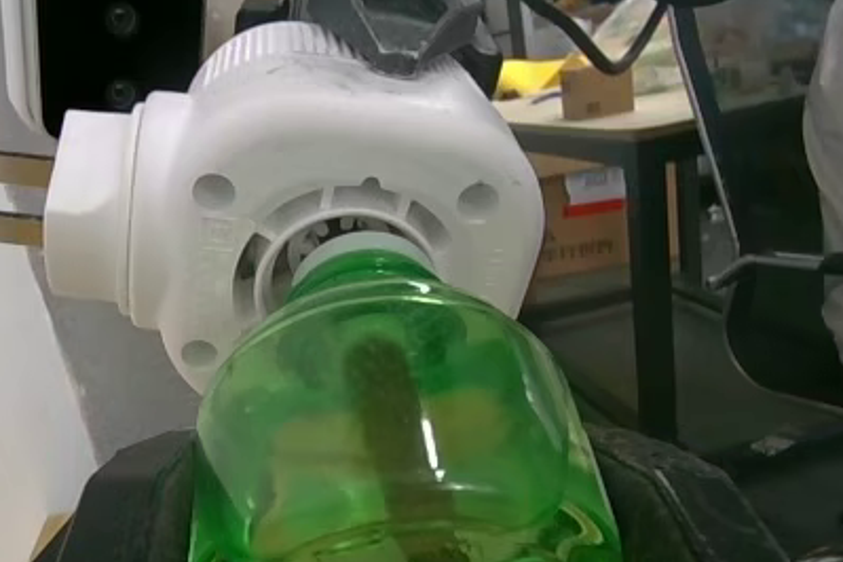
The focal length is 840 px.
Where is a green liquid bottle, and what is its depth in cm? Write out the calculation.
Pixel: (404, 541)
Endpoints: (197, 469), (594, 469)
Apparent size = 594 - 197 = 397 px
True size ≈ 3.8 cm
Distance = focal length · true size / apparent size = 840 · 3.8 / 397 = 8.0 cm
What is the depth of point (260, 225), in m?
0.116
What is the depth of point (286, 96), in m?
0.110
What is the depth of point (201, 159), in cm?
11.2
